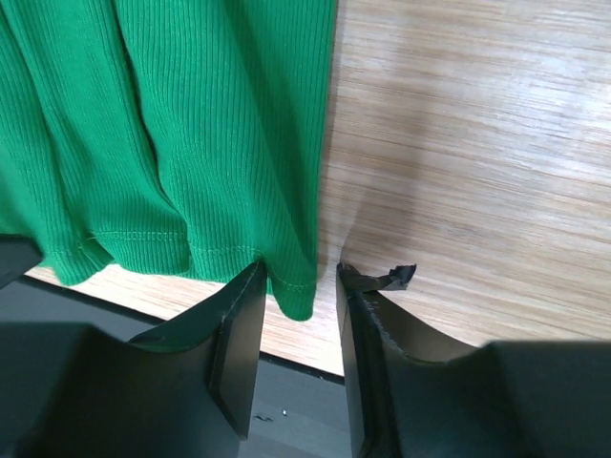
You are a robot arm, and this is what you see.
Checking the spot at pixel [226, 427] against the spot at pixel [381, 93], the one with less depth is the spot at pixel [226, 427].
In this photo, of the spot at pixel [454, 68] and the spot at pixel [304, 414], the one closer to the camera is the spot at pixel [454, 68].
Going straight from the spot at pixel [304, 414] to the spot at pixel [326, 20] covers 18.6 centimeters.
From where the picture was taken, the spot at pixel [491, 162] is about 11.5 centimeters away.
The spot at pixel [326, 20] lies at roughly 10.6 centimeters from the camera.
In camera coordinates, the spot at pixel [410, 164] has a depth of 12.3 centimeters.
